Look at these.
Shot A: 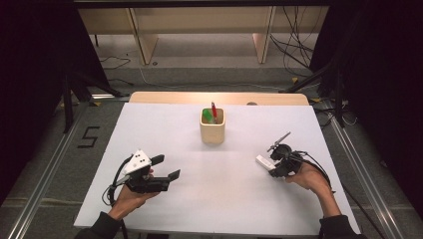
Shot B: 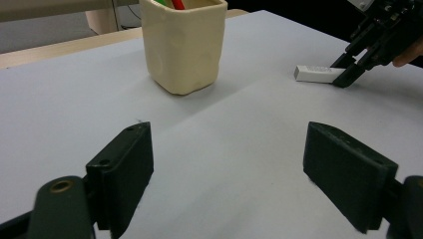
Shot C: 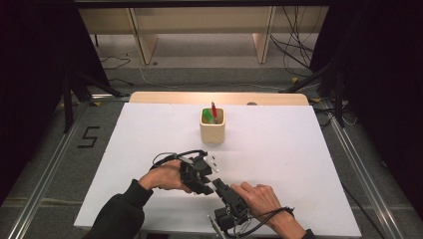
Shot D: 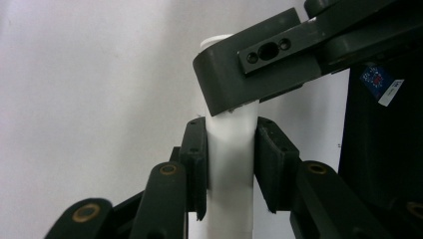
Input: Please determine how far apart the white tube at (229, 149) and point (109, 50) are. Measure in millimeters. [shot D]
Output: Roughly 132 mm in a straight line.
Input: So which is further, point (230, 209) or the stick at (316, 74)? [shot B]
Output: The stick at (316, 74), by depth.
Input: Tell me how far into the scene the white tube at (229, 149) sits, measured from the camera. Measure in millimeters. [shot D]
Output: 83 mm from the camera.
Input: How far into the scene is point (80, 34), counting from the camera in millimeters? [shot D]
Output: Approximately 161 mm.
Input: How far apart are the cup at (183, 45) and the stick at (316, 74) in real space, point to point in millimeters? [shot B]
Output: ~222 mm
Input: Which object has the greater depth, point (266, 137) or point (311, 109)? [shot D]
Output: Point (311, 109) is deeper.
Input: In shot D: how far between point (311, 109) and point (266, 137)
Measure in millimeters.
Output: Best guess: 113 mm.
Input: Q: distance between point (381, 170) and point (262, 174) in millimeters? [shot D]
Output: Somewhere around 291 mm.
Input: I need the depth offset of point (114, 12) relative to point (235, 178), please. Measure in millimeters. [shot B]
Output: Point (114, 12) is farther by 1301 mm.
